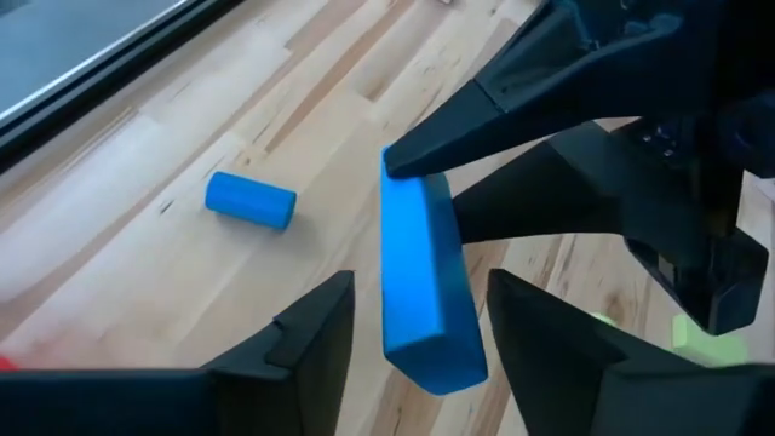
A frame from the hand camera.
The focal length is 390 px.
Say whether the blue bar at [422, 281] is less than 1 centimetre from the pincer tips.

no

